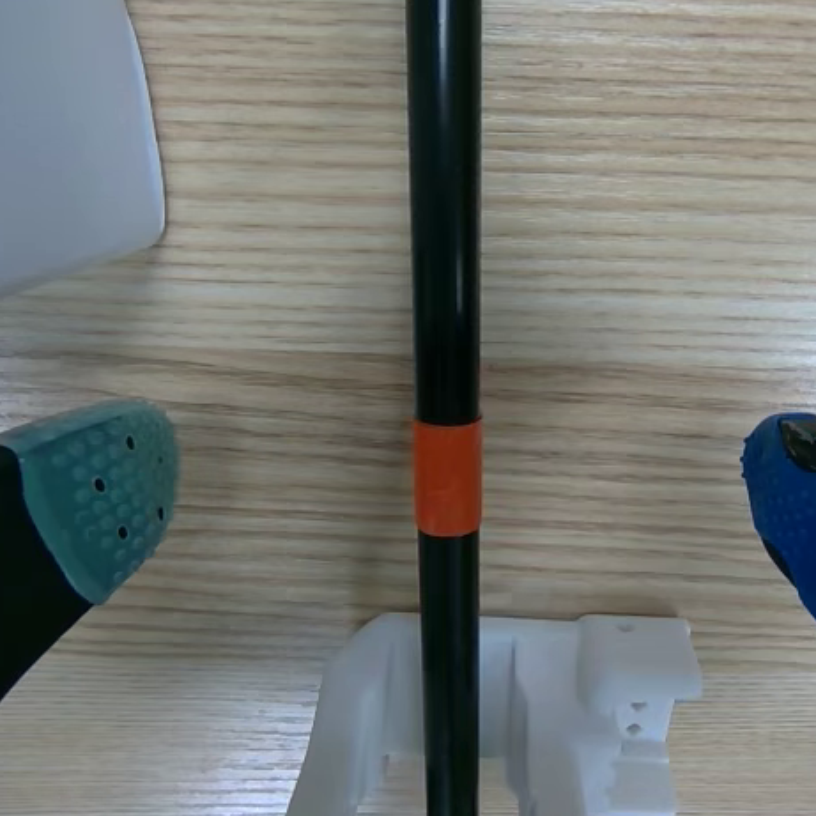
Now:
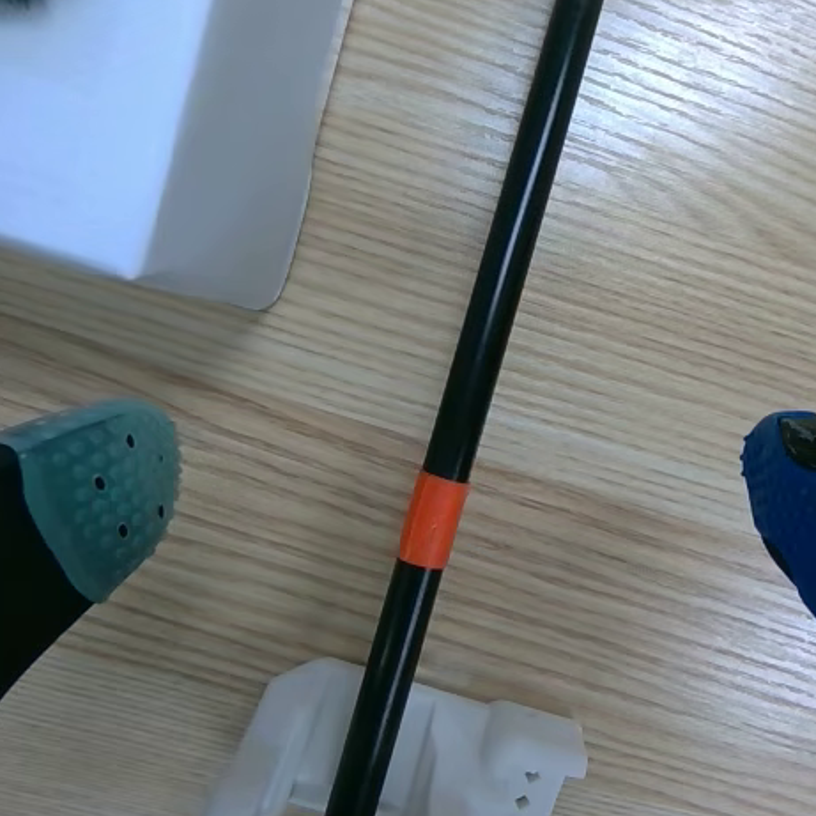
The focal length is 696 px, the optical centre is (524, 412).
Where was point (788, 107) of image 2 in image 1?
out of view
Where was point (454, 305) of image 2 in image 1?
[397, 166]
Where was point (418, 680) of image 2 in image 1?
[490, 619]
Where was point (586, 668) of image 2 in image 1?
[682, 561]
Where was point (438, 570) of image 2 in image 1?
[470, 534]
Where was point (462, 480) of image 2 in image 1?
[472, 420]
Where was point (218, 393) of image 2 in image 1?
[149, 363]
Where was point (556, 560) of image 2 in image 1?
[619, 455]
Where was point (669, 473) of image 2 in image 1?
[746, 316]
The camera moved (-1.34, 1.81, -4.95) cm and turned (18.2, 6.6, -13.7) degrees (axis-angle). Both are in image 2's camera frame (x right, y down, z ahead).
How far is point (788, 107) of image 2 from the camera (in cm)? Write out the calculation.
Same point in image 1: out of view, so can't triangulate
Estimated depth: about 18.6 cm
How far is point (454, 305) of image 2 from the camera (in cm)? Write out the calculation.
Same point in image 1: (397, 166)
Lens distortion: small
Without the rotation = (397, 166) rotated by (-18.2, -6.6, 13.7) degrees = (357, 361)
Parallax in x = 357 - 454 = -97 px
Pixels from centre = 357 - 524 = -167 px
Depth = (focal length * move right - pixels from centre * move ahead) / parallax = (696 * (-1.34) - (-167) * (-4.95)) / (-97) = (-932.64 - 826.65) / (-97) = -1759.29 / (-97) = 18.1 cm
